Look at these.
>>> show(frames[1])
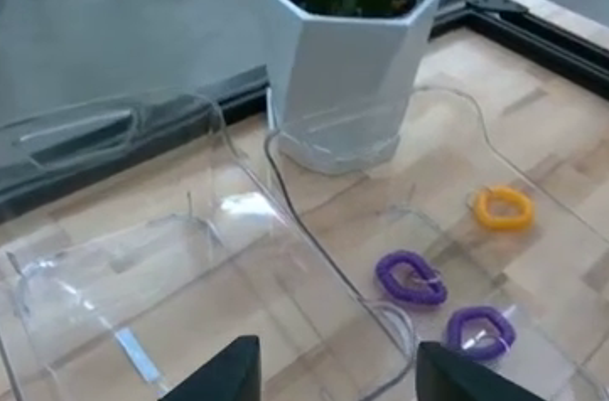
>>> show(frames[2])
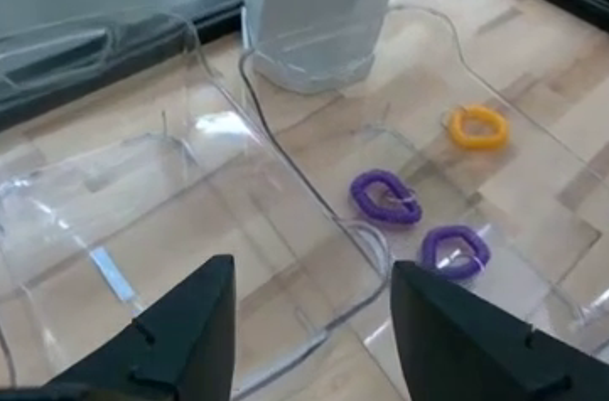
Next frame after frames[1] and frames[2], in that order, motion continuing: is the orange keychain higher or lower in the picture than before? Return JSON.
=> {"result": "higher"}
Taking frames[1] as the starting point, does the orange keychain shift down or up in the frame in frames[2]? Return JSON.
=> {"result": "up"}
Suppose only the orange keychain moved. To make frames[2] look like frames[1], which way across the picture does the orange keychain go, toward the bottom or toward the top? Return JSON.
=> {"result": "toward the bottom"}
